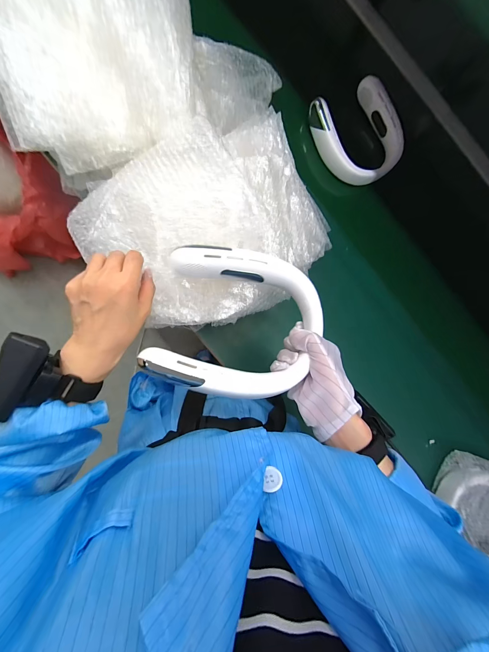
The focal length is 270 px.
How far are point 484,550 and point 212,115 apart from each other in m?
1.004

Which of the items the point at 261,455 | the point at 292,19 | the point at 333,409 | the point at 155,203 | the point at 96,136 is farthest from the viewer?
the point at 292,19

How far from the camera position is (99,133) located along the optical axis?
1.324 ft

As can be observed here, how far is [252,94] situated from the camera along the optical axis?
0.501 metres

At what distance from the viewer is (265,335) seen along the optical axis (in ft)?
1.768

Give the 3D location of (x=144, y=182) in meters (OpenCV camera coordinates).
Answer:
(-0.139, -0.200, 0.369)

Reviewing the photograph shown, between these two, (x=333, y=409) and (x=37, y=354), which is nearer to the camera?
(x=37, y=354)

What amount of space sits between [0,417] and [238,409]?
0.818 ft

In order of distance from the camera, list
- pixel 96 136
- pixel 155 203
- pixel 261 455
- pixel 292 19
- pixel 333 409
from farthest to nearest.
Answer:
pixel 292 19 → pixel 96 136 → pixel 155 203 → pixel 333 409 → pixel 261 455

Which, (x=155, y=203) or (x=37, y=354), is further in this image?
(x=155, y=203)

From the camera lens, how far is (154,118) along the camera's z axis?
393 mm

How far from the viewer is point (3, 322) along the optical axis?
116.1cm

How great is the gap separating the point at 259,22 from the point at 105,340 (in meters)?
1.026

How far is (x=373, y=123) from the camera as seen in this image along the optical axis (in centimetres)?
59.5

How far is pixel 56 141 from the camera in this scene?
0.404 metres

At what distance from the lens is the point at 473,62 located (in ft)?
2.940

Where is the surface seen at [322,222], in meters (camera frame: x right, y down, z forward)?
(0.166, -0.220, 0.564)

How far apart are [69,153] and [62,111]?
52 mm

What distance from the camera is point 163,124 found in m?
0.398

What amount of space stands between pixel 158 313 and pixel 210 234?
140mm

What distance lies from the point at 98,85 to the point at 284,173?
0.299 m

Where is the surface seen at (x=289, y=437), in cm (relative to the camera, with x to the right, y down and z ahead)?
(4.2, 10.4, 24.6)

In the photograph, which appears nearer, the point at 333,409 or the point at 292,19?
the point at 333,409
